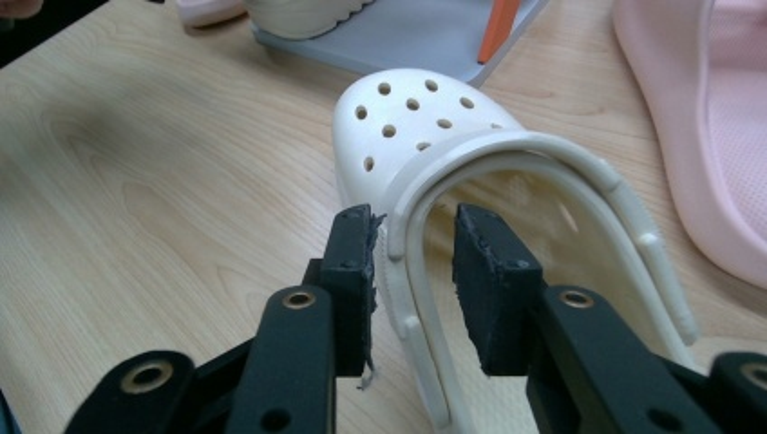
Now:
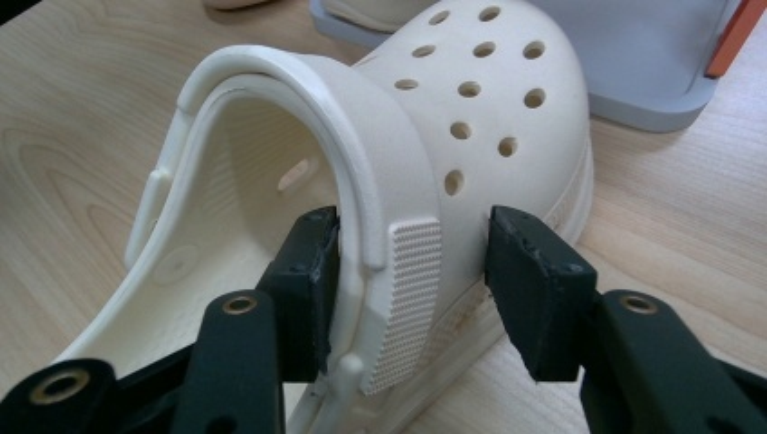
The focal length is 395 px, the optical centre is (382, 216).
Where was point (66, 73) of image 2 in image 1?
[85, 73]
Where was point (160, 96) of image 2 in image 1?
[145, 87]
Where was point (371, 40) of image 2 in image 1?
[286, 46]
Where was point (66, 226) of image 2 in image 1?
[76, 168]
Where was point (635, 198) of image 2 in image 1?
hidden
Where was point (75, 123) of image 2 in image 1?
[88, 106]
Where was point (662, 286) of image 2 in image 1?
hidden
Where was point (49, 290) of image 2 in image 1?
[63, 204]
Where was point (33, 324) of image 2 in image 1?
[52, 222]
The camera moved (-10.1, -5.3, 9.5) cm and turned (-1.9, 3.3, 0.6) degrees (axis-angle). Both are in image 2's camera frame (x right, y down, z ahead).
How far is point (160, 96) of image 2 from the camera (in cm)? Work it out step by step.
Same point in image 1: (145, 87)
Lens distortion: small
Corrected for the turn = (145, 87) rotated by (1.9, -3.3, -0.6) degrees = (108, 70)
Shift in x = 108 - 160 = -52 px
Pixels from centre = 108 - 382 = -274 px
Depth = (focal length × move right - pixels from centre × move ahead) / shift = (395 × (-10.1) - (-274) × 9.5) / (-52) = (-3989.5 - (-2603)) / (-52) = -1386.5 / (-52) = 26.7 cm
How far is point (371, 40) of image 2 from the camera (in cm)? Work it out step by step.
Same point in image 1: (286, 46)
Lens distortion: small
Corrected for the turn = (286, 46) rotated by (1.9, -3.3, -0.6) degrees = (258, 29)
Shift in x = 258 - 371 = -113 px
Pixels from centre = 258 - 382 = -124 px
Depth = (focal length × move right - pixels from centre × move ahead) / shift = (395 × (-10.1) - (-124) × 9.5) / (-113) = (-3989.5 - (-1178)) / (-113) = -2811.5 / (-113) = 24.9 cm
